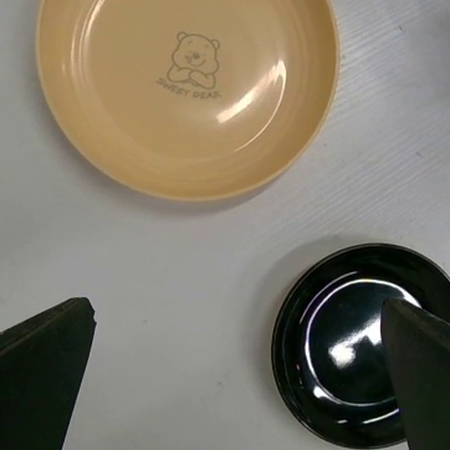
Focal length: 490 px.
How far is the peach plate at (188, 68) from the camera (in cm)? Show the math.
Real size ~ 19.6 cm
Edges: (40, 75), (337, 75)
Size in pixels = 337 - 40 = 297 px
Distance from the camera = focal length * real size / size in pixels = 490 * 19.6 / 297 = 32.3 cm
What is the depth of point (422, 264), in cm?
34.9
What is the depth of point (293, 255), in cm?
36.0
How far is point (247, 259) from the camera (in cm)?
35.6
